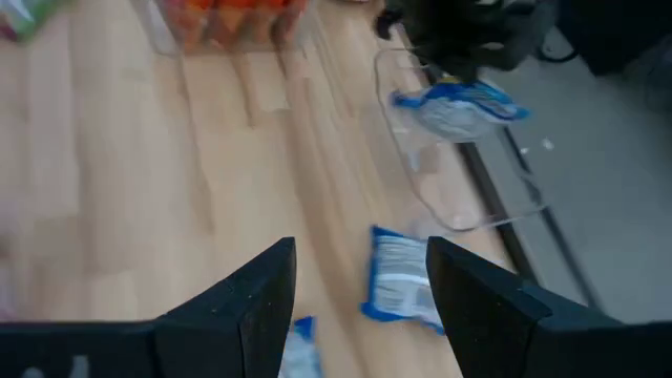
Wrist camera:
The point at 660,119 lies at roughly two hundred seven centimetres from the camera.
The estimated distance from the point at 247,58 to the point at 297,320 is thirty-nine centimetres.
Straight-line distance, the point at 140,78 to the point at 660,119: two hundred eighty centimetres.
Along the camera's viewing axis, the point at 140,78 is forty-seven centimetres out.
